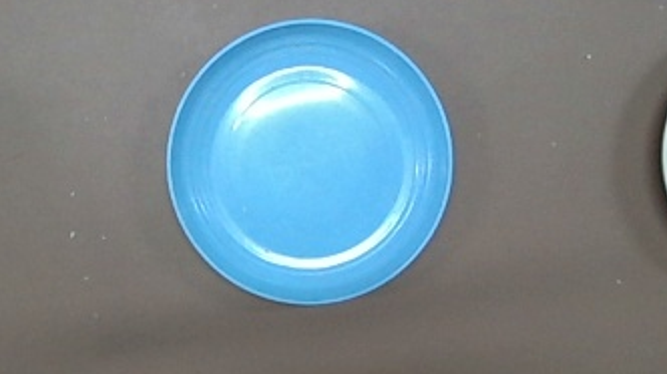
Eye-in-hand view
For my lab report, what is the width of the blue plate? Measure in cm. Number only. 19.8
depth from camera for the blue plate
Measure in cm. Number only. 56.1
